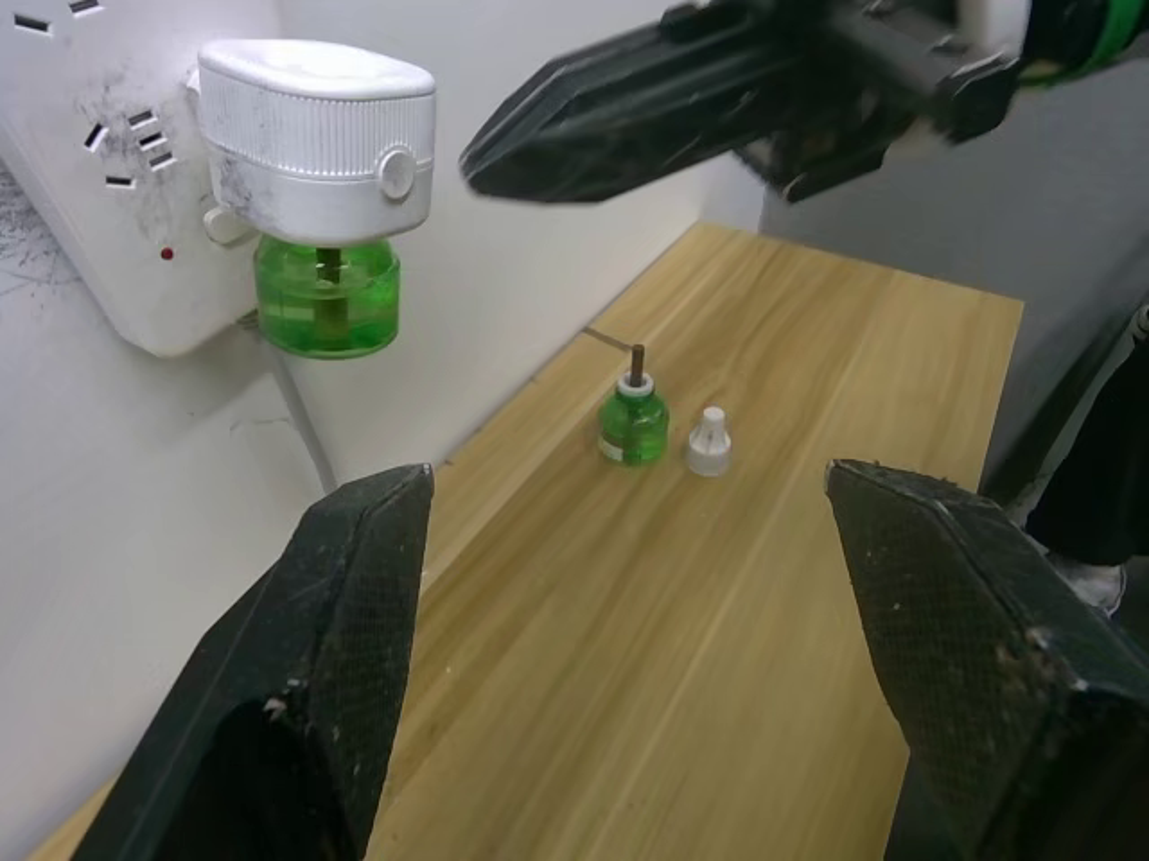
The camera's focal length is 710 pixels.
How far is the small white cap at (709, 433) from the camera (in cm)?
42.8
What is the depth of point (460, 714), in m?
0.32
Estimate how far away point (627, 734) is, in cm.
31.2
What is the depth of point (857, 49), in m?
0.14
